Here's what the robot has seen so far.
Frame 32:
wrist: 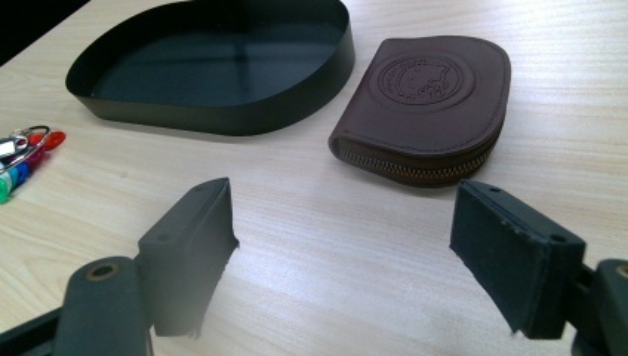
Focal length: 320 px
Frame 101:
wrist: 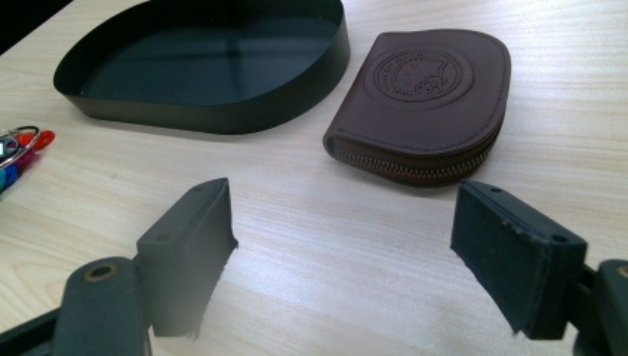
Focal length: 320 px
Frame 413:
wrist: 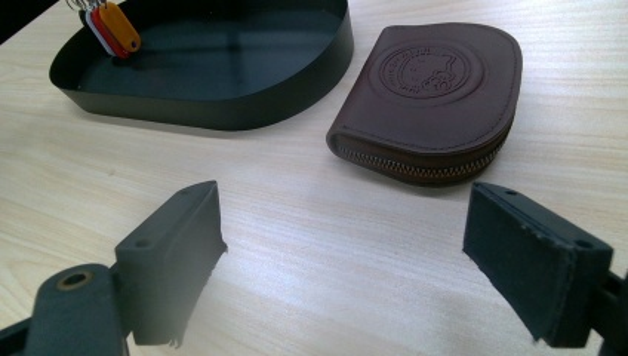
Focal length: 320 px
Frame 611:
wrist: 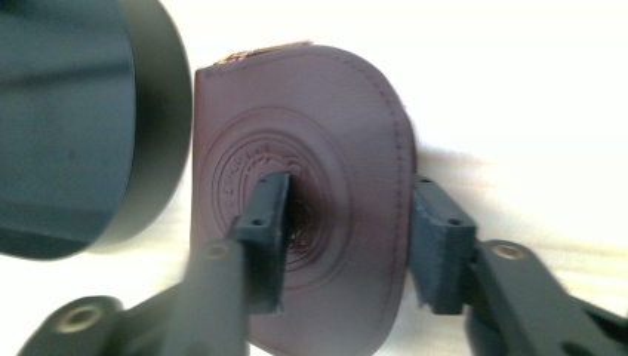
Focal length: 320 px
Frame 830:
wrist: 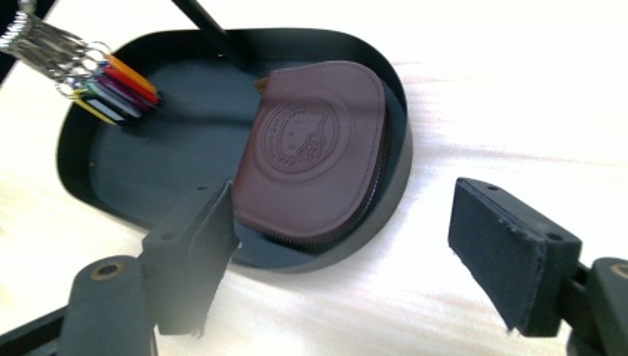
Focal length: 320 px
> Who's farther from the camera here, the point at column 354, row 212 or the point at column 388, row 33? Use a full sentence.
Of the two, the point at column 354, row 212 and the point at column 388, row 33, the farther is the point at column 388, row 33.
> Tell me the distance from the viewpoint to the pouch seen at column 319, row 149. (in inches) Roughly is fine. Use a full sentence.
Measured from the camera, the pouch seen at column 319, row 149 is 7in away.
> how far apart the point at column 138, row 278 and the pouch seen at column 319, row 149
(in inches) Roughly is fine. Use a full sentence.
The distance from the point at column 138, row 278 to the pouch seen at column 319, row 149 is 5in.
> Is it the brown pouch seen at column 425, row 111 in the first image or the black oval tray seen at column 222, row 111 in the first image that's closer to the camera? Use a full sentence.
In the depth comparison of the brown pouch seen at column 425, row 111 in the first image and the black oval tray seen at column 222, row 111 in the first image, the closer one is the brown pouch.
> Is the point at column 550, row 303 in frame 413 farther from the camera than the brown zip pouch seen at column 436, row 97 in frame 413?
No.
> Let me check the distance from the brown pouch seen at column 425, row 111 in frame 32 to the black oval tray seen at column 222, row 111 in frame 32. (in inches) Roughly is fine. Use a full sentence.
The distance from the brown pouch seen at column 425, row 111 in frame 32 to the black oval tray seen at column 222, row 111 in frame 32 is 5in.
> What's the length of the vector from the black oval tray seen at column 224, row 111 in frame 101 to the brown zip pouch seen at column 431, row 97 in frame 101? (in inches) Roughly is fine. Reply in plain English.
Straight-line distance, the black oval tray seen at column 224, row 111 in frame 101 to the brown zip pouch seen at column 431, row 97 in frame 101: 5in.
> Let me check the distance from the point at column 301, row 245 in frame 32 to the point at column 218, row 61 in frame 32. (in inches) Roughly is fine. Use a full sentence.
Measured point to point, the point at column 301, row 245 in frame 32 and the point at column 218, row 61 in frame 32 are 9in apart.
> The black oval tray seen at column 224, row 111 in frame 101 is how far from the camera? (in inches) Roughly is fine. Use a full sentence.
The black oval tray seen at column 224, row 111 in frame 101 sits 9in from the camera.
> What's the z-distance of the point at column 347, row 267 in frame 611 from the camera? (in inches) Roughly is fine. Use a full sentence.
The z-distance from the camera to the point at column 347, row 267 in frame 611 is 4in.
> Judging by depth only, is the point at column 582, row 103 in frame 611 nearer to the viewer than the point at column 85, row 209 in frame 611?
Yes.
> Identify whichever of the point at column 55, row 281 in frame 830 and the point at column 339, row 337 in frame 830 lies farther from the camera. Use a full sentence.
Of the point at column 55, row 281 in frame 830 and the point at column 339, row 337 in frame 830, the one sitting further away is the point at column 55, row 281 in frame 830.
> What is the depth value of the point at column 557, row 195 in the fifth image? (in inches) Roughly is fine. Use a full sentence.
The point at column 557, row 195 in the fifth image has a depth from the camera of 6in.
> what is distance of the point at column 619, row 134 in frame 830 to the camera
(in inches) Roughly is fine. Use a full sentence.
Along the camera's viewing axis, the point at column 619, row 134 in frame 830 is 6in out.
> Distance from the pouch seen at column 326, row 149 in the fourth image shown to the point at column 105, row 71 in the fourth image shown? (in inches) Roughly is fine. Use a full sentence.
The straight-line distance between the point at column 105, row 71 in the fourth image shown and the pouch seen at column 326, row 149 in the fourth image shown is 5in.
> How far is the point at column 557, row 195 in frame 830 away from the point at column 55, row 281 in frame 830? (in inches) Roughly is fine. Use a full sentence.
distance from the point at column 557, row 195 in frame 830 to the point at column 55, row 281 in frame 830 is roughly 14in
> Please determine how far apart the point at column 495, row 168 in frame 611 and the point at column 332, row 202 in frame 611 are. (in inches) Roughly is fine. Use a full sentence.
In the real scene, the point at column 495, row 168 in frame 611 and the point at column 332, row 202 in frame 611 are separated by 2in, point to point.
